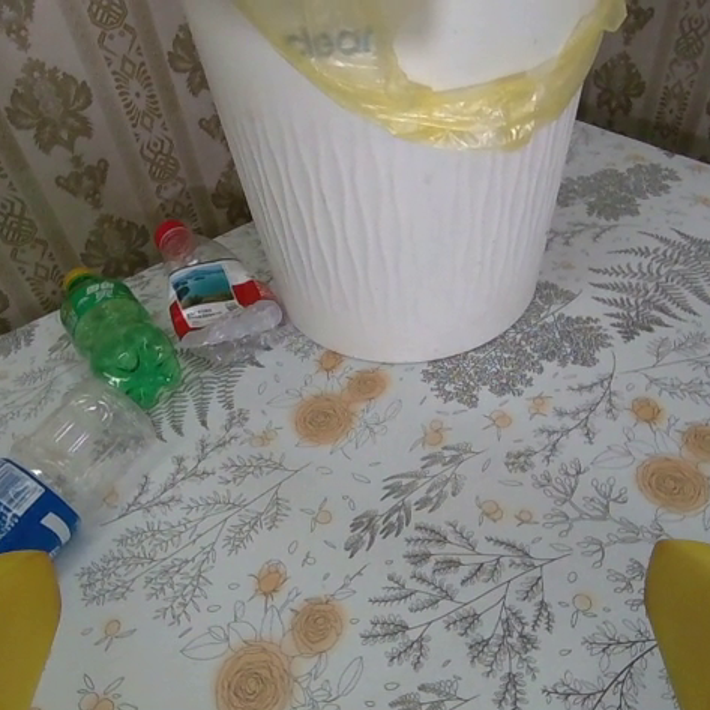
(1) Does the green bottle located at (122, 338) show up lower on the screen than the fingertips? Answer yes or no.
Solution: No.
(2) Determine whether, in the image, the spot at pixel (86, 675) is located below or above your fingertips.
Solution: In the image, the spot at pixel (86, 675) is below the fingertips.
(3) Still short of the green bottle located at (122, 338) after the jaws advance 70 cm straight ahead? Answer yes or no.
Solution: no
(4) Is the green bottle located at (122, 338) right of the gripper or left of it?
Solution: Left.
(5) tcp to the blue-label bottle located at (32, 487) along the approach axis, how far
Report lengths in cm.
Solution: That'd be 19.0 cm.
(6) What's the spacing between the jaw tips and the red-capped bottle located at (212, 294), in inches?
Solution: Looks like 15.5 in.
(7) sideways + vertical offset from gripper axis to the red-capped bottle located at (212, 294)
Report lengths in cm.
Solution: The sideways and vertical offset from the gripper's axis to the red-capped bottle located at (212, 294) is 10.1 cm to the left and 8.3 cm down.
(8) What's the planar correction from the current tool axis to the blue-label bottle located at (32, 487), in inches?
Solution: It's 6.7 in to the left and 5.2 in down in the gripper's frame.
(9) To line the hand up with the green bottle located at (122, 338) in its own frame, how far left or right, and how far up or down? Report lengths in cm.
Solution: Aligning the claw with the green bottle located at (122, 338) in gripper coordinates takes 15.3 cm to the left and 9.3 cm down.
